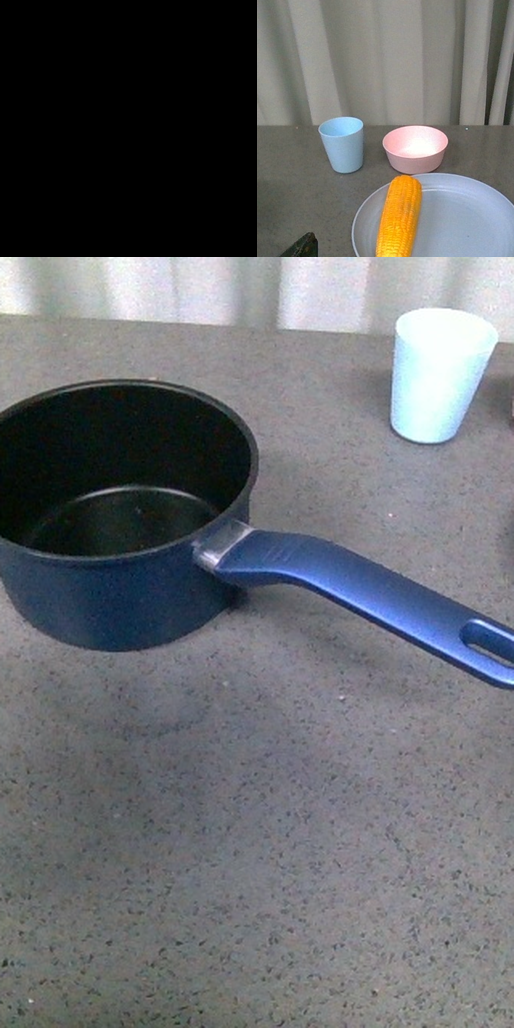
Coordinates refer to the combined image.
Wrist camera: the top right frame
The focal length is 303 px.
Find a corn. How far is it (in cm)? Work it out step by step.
Position in the image: (399, 222)
Endpoints: (380, 221), (417, 228)
Apparent size = sqrt((417 - 380)**2 + (228 - 221)**2) = 38 px
Real size ~ 4.8 cm
Depth = focal length * real size / apparent size = 303 * 4.8 / 38 = 38.3 cm
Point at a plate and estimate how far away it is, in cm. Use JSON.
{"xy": [469, 237], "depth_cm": 40.9}
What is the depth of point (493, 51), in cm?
62.4
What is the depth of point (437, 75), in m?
0.66
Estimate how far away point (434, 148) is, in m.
0.58
